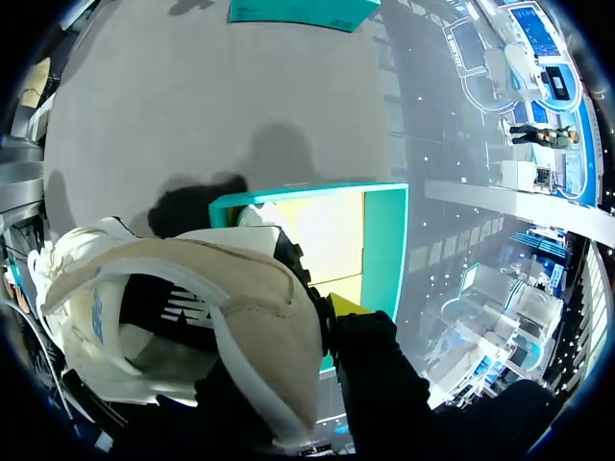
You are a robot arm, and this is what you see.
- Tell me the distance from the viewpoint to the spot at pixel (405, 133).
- It's about 0.447 m away.
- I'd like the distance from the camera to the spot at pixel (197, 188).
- Maybe 0.335 m.
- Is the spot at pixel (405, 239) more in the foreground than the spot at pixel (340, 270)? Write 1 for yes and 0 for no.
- 1
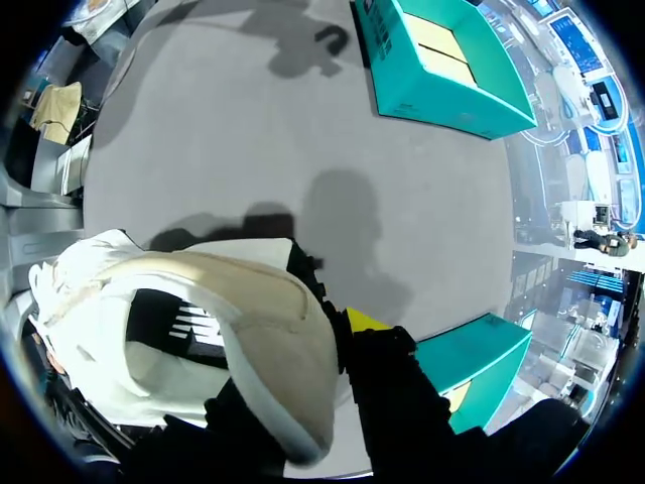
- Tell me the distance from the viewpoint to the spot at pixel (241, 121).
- It's about 0.273 m away.
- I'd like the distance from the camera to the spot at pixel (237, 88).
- Maybe 0.266 m.
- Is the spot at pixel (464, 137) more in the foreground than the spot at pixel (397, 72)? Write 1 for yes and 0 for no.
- 0
